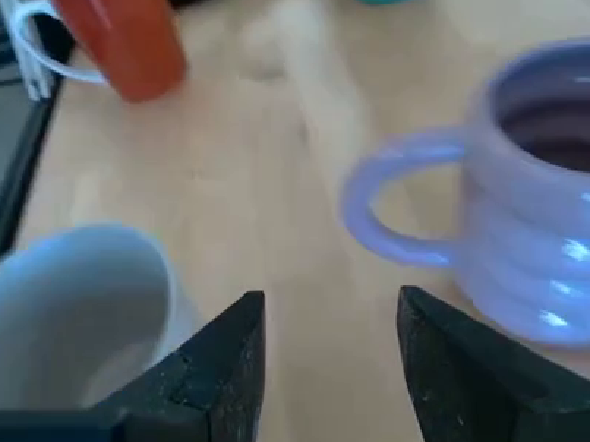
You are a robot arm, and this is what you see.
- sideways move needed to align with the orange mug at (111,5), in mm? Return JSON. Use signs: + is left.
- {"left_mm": 145}
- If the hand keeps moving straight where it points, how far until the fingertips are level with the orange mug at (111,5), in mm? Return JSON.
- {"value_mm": 306}
